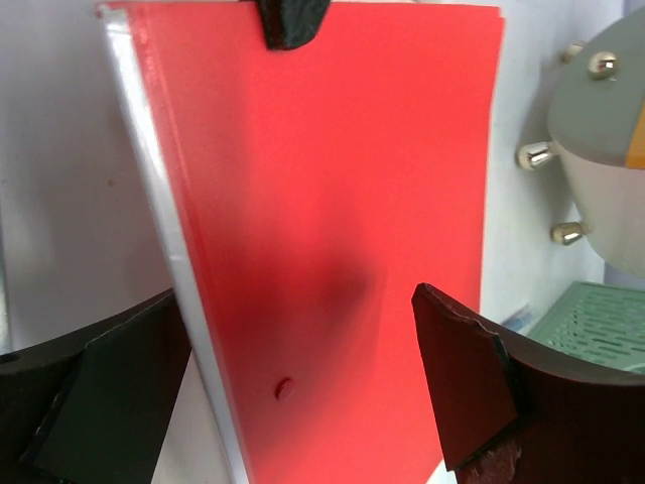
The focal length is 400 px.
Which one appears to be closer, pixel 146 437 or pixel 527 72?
pixel 146 437

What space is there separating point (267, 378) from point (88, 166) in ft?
0.352

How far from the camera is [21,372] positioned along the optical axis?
6.4 cm

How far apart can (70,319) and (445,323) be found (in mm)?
139

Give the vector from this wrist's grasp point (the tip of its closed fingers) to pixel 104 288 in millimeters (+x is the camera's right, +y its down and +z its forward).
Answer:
(-82, 0, 10)

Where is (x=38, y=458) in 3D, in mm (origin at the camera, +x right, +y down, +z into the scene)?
(-50, 37, 68)

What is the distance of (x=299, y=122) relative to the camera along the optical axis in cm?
11.2

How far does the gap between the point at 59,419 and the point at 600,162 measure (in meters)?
0.375

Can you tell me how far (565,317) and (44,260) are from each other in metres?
0.487

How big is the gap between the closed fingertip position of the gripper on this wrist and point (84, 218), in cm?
9.1

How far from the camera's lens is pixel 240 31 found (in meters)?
0.092

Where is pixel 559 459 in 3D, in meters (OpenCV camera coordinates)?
(0.038, 0.034, 0.063)

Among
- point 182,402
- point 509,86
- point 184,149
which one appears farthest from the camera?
point 509,86

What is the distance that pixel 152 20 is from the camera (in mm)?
77

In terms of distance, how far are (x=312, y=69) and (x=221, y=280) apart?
64 millimetres

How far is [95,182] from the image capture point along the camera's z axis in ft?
0.505

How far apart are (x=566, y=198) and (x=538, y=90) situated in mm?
143

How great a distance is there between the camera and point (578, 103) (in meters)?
0.352

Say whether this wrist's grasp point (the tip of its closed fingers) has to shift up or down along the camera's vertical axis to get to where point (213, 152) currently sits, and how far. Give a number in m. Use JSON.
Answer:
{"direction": "up", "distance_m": 0.039}

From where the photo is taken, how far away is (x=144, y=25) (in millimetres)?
77

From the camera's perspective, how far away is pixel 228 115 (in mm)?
95

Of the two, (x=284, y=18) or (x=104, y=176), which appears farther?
(x=104, y=176)

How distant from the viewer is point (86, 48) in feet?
0.488

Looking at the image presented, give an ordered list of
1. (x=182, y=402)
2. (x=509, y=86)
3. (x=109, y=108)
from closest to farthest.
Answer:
(x=109, y=108) → (x=182, y=402) → (x=509, y=86)

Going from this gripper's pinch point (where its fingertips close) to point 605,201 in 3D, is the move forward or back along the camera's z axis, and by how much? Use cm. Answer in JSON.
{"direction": "forward", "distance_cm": 19.3}

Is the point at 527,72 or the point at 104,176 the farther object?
the point at 527,72

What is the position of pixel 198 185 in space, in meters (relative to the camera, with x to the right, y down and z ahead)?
(-0.029, -0.015, 0.093)
